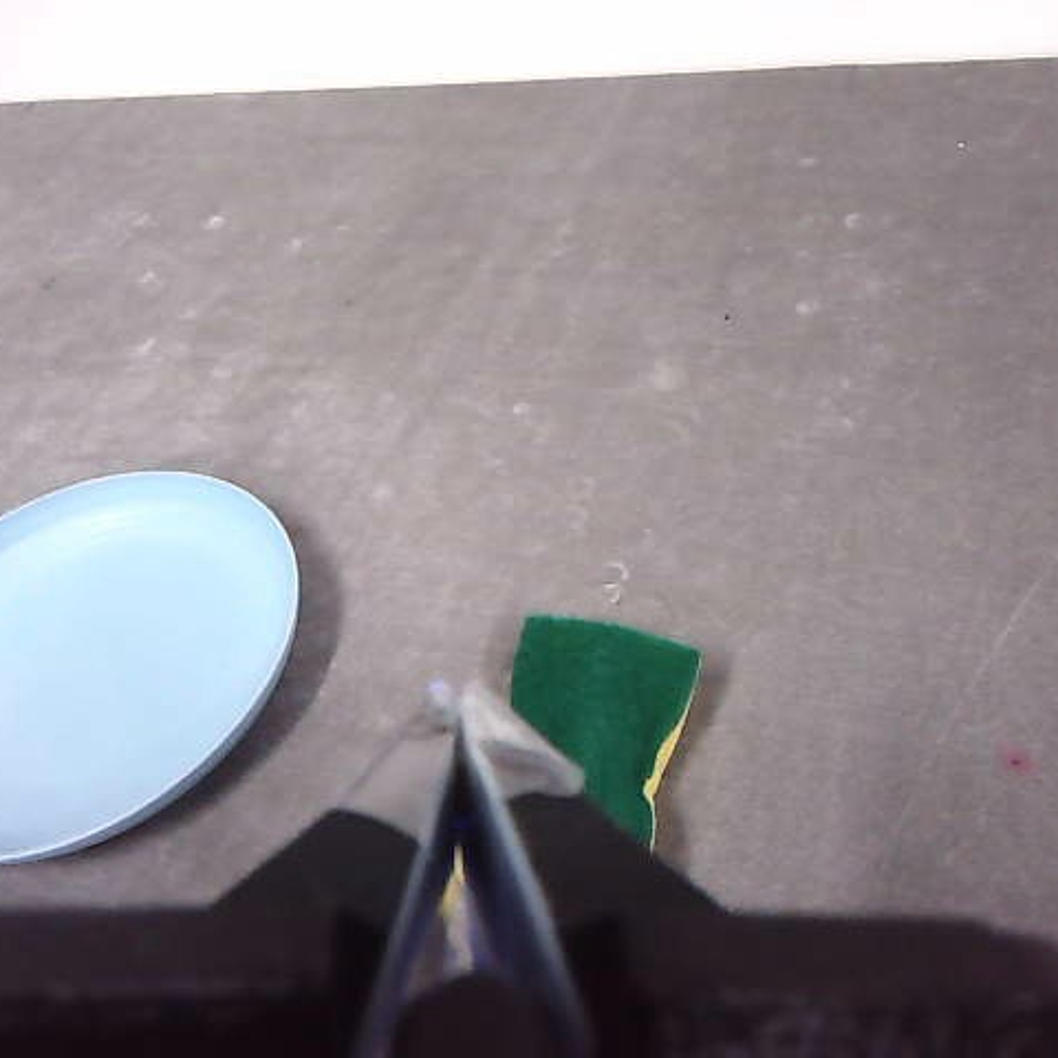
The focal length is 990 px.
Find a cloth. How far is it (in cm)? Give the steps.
Position in the image: (607, 697)
Edge pixels: (507, 702), (678, 748)
Size in the image = √((678 - 507)² + (748 - 702)²) = 177 px
Actual size ≈ 6.2 cm
Depth = focal length × actual size / size in the image = 990 × 6.2 / 177 = 34.7 cm
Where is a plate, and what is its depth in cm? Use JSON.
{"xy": [73, 657], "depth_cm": 44.7}
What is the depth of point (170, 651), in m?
0.440
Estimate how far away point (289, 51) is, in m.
0.820
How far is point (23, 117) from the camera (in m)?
0.911
